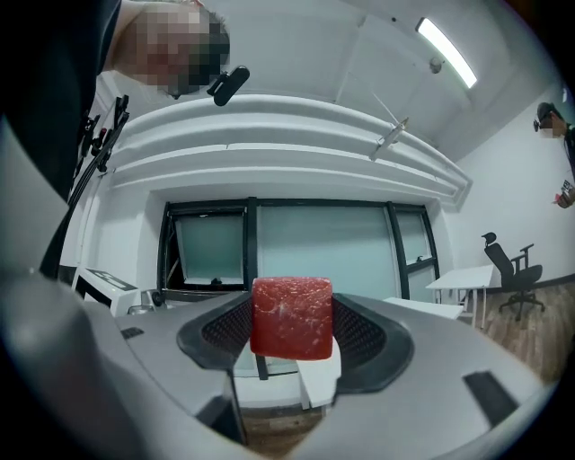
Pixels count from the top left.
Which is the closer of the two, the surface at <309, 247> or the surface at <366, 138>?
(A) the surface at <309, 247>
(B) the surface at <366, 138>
B
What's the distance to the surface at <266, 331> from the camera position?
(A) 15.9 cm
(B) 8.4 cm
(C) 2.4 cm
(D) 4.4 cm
B
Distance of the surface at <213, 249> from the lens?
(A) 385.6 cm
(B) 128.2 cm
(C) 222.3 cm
B
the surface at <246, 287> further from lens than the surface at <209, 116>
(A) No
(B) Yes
B
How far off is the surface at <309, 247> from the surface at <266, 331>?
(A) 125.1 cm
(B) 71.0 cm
A
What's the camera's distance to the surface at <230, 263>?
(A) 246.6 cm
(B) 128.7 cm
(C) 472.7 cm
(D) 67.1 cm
B
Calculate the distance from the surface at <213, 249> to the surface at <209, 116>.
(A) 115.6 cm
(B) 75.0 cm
A
